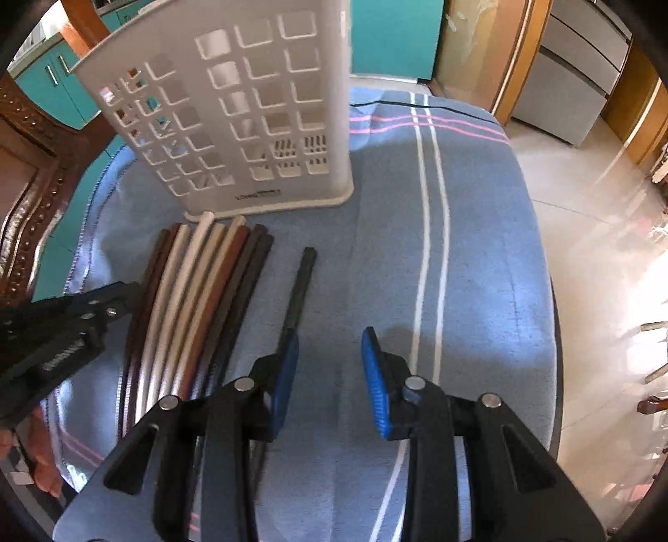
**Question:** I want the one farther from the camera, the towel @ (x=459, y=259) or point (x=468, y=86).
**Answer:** Point (x=468, y=86) is more distant.

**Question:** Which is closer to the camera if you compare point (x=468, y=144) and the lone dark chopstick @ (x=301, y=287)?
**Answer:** The lone dark chopstick @ (x=301, y=287) is closer.

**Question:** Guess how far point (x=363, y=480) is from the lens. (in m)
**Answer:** I'd estimate 0.103 meters.

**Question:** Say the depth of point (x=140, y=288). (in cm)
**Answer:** Roughly 14.9 centimeters from the viewpoint.

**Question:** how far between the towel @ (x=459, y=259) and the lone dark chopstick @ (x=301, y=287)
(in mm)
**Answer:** Just about 100 millimeters.

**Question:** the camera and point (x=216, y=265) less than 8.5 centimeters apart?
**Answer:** No.

